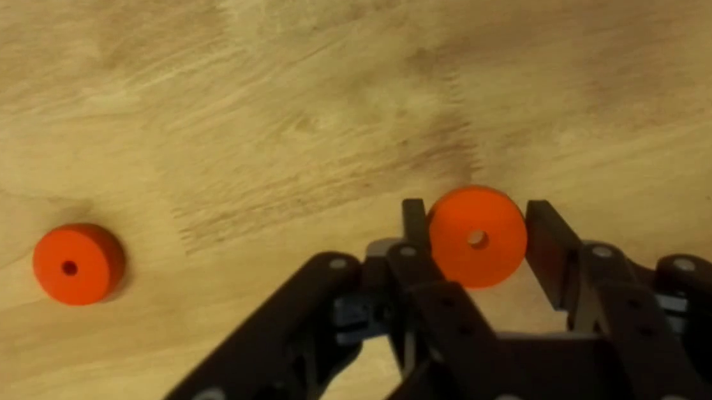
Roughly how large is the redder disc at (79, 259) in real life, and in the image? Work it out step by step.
Actual size ≈ 3.7 cm
Edges: (79, 223), (79, 305)
Apparent size = 305 - 223 = 82 px
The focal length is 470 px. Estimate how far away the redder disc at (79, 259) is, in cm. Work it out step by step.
Depth = focal length · actual size / apparent size = 470 · 3.7 / 82 = 21.2 cm
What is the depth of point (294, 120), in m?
0.20
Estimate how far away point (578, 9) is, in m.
0.18
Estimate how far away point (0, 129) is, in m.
0.20
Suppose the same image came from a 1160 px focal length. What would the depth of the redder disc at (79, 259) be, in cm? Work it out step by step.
Depth = focal length · actual size / apparent size = 1160 · 3.7 / 82 = 52.3 cm
